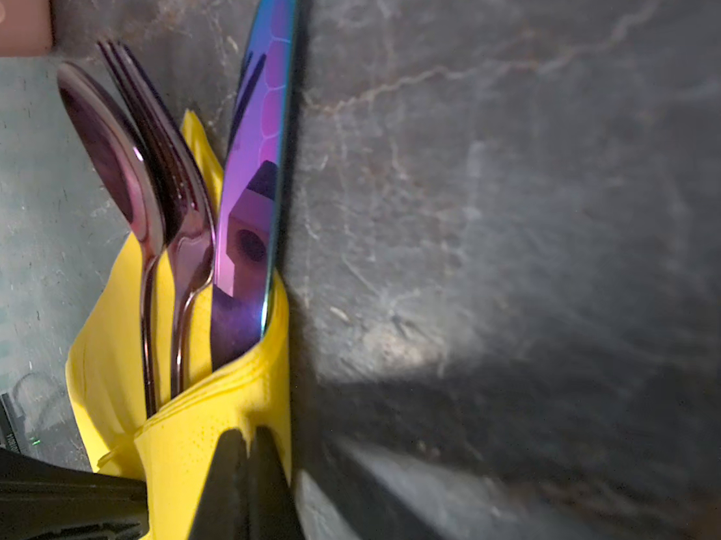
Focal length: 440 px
Pixel (x=444, y=205) has a depth from the camera of 2.6 inches.
The depth of pixel (x=66, y=251) is 7.3 inches.
Pixel (x=375, y=221) has a depth from the camera of 2.9 inches.
The range from the camera to pixel (x=444, y=50) is 2.4 inches.
Comparing how far pixel (x=224, y=370) and pixel (x=440, y=96) are from the camera, the nearer is pixel (x=440, y=96).
The range from the camera to pixel (x=109, y=185) is 4.2 inches.
The direct distance between pixel (x=109, y=185) and pixel (x=375, y=221) works out to 3.1 inches.
